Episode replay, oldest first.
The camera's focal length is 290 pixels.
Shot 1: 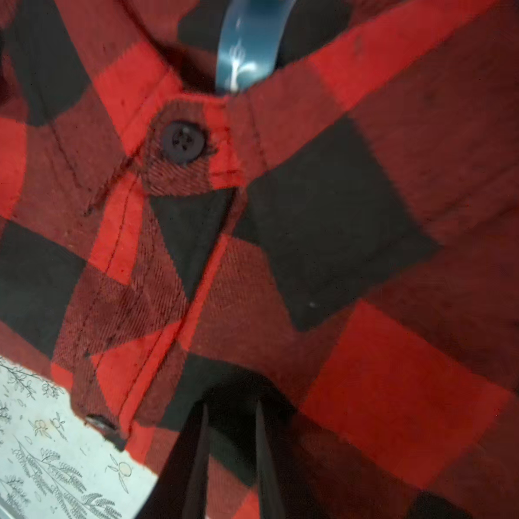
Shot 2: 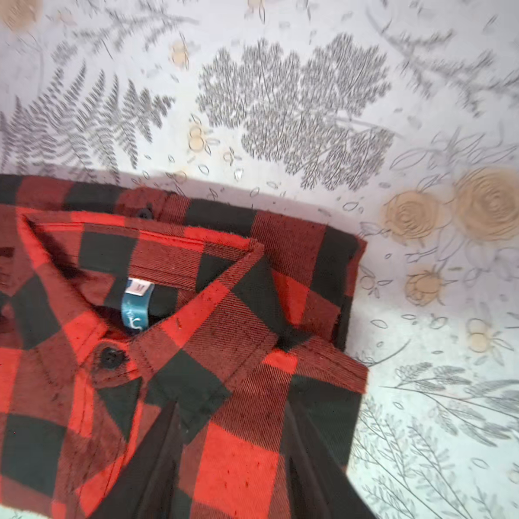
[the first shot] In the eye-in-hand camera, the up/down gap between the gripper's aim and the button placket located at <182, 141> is 77 millimeters up.
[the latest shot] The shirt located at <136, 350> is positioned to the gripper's left.
